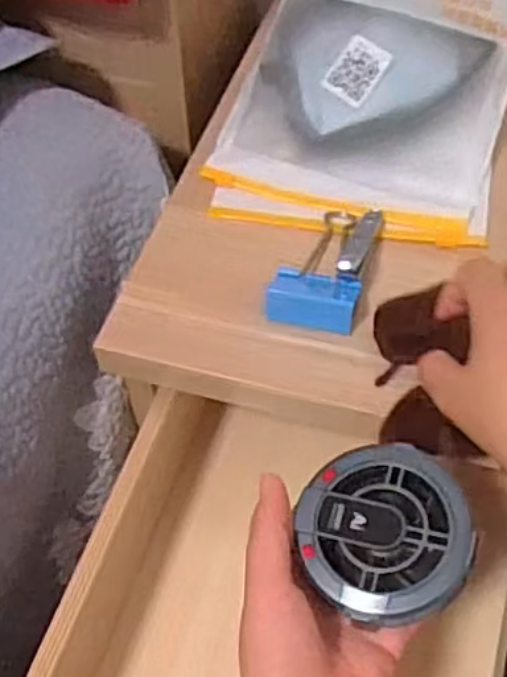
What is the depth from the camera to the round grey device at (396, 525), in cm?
37.8
